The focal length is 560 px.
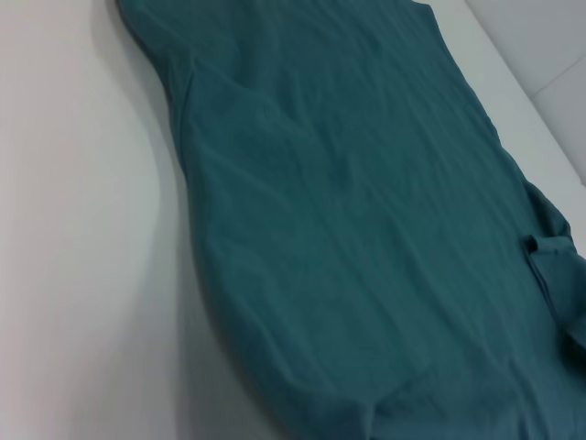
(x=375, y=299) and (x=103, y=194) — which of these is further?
(x=375, y=299)

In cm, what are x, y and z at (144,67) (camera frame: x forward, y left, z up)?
(31.0, 7.9, 8.7)

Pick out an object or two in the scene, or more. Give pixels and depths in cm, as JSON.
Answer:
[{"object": "blue shirt", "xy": [366, 211], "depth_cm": 37.8}]

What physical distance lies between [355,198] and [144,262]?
18.2 cm

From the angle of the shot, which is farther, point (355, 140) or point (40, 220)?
point (355, 140)

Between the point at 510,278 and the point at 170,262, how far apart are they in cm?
32.8

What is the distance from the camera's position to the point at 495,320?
40.8 cm

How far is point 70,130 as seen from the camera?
0.249m

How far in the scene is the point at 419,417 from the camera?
29.4 cm

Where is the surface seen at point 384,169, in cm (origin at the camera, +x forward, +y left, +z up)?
(43.2, -7.5, 4.3)

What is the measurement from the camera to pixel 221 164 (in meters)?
0.302

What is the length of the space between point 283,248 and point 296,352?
0.200 ft

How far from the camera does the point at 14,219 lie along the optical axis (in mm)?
207

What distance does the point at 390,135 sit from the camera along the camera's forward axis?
18.77 inches

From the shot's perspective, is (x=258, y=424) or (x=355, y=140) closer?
(x=258, y=424)

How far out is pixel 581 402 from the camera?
0.427 meters

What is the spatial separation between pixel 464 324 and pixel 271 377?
180 mm

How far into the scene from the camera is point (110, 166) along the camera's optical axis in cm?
25.2
